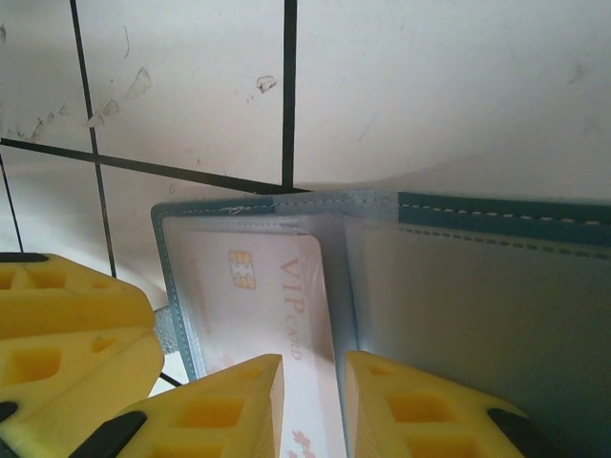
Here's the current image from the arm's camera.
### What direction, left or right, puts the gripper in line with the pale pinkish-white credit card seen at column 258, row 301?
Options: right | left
left

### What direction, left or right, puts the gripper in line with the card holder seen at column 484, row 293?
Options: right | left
right

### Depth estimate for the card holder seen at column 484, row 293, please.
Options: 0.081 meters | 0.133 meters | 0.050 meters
0.081 meters

